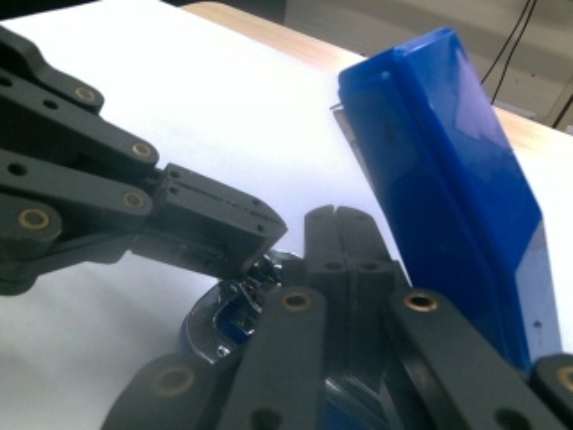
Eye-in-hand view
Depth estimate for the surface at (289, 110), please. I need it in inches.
Maybe 10 in.

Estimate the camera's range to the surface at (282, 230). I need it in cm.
That's 12 cm.

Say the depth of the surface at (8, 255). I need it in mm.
It's 73 mm away.

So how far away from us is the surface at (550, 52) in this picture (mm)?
Somewhere near 1089 mm.

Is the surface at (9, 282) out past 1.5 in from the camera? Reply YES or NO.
YES

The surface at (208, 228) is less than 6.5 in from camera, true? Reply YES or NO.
YES

